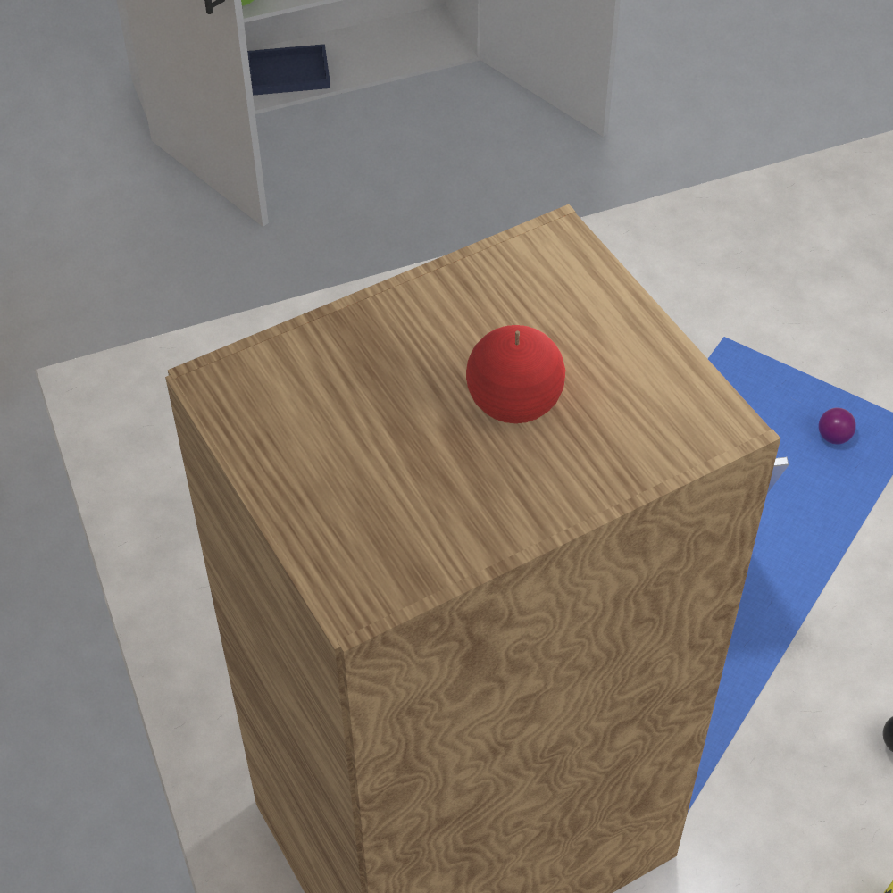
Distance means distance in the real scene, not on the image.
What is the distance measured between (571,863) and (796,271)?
872 mm

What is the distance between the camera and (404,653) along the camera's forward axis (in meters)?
0.955

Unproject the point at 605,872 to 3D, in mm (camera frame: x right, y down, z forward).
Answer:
(138, 369, 1418)

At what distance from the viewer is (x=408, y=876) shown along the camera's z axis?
119.5 centimetres

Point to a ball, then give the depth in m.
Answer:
(837, 426), 1.757 m

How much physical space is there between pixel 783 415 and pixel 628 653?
756 mm

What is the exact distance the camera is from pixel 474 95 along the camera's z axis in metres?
3.259

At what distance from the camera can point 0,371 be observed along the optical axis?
9.222 feet

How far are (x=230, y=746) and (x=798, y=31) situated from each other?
2344mm

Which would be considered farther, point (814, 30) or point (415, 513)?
point (814, 30)

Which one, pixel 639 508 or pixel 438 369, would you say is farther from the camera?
pixel 438 369

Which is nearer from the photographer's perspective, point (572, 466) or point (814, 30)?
point (572, 466)

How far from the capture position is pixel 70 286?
2937 mm

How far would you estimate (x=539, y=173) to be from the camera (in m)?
3.116

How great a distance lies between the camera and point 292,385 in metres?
1.041

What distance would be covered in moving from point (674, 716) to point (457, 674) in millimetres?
296

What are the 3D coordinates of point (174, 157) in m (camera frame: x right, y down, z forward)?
(-0.522, -0.555, 3.141)

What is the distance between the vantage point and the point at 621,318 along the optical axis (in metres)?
1.076
